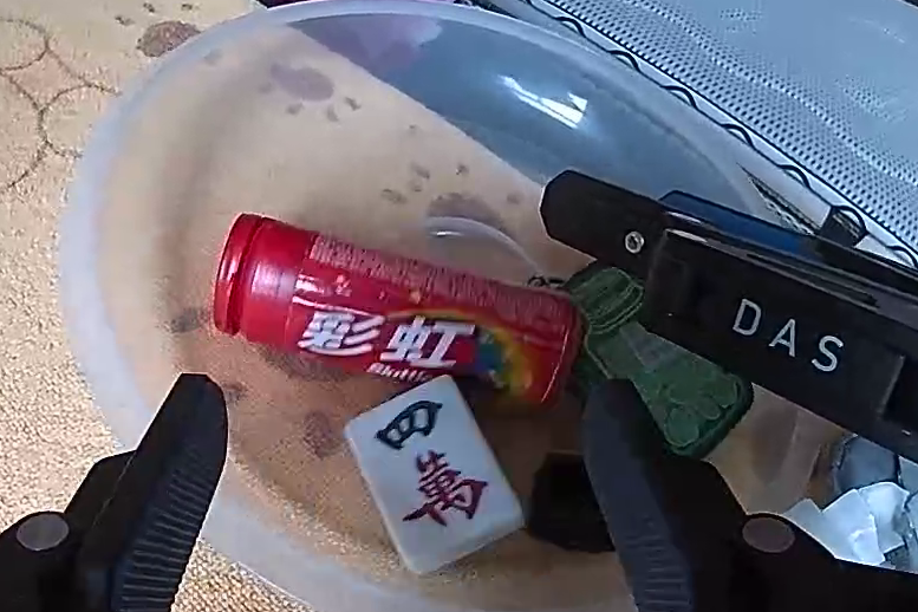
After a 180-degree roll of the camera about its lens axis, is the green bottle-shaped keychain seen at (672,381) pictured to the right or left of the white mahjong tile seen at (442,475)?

Left.

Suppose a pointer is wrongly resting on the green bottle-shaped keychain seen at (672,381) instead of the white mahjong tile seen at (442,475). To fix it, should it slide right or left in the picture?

Left.

